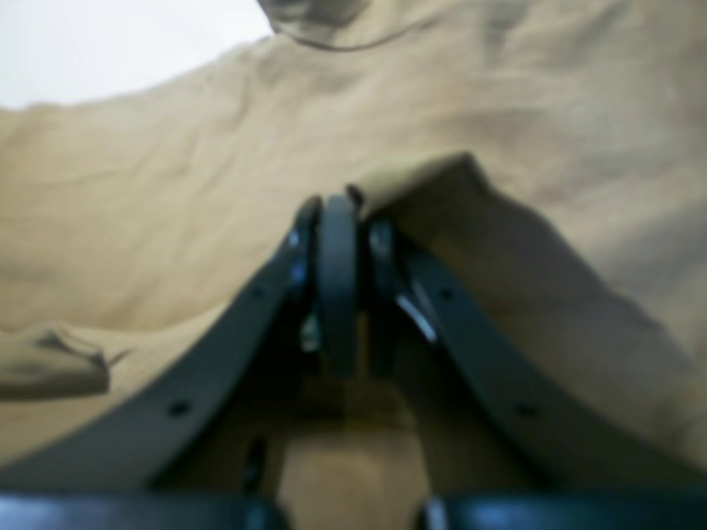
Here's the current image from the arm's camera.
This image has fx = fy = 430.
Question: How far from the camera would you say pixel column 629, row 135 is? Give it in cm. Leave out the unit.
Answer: 14.5

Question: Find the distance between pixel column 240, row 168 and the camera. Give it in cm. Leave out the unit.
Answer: 22.9

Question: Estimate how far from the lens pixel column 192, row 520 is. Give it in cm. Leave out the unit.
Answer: 3.8

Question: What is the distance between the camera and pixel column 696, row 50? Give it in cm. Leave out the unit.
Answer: 14.2

